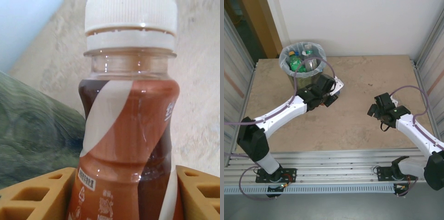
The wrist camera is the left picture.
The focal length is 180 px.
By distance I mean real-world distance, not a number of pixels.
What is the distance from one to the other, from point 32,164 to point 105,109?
0.165 m

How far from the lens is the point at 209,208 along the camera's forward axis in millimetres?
53

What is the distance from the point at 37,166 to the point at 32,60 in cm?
34.5

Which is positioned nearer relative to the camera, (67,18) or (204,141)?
(204,141)

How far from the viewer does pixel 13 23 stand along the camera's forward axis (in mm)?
454

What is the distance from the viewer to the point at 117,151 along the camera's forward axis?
2.44 inches

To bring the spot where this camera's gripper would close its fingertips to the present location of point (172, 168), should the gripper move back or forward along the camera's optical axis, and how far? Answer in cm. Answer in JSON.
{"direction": "back", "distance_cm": 2.2}

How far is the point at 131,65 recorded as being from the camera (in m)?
0.063

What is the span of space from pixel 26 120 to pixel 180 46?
266 mm

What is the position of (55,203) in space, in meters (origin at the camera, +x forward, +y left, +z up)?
(0.066, 0.020, -0.034)

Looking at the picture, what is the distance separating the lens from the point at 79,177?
7.0 centimetres

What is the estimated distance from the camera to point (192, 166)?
0.249 m

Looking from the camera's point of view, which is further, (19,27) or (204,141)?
(19,27)

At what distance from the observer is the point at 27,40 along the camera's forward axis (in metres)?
0.499

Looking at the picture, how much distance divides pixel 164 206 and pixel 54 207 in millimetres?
39

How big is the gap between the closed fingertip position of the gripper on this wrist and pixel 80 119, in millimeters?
225

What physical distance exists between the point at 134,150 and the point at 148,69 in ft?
0.095

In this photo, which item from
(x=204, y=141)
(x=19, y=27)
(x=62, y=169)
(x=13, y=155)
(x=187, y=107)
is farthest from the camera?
(x=19, y=27)

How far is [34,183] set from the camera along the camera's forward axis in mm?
76

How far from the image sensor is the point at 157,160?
6.3 centimetres

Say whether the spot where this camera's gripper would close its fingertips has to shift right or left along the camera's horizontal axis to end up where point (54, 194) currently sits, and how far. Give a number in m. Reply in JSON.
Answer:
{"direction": "left", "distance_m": 0.027}

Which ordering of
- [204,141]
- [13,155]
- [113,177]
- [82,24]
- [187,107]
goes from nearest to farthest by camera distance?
[113,177] < [13,155] < [204,141] < [187,107] < [82,24]

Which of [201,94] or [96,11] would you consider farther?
[201,94]

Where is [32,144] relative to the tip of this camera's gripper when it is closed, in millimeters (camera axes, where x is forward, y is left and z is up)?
(99, 88, -3)

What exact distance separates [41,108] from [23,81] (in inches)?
11.12

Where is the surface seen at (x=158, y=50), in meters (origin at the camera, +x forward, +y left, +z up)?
(0.063, -0.017, 0.021)

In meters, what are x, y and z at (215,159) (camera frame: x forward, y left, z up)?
(0.238, -0.147, -0.069)
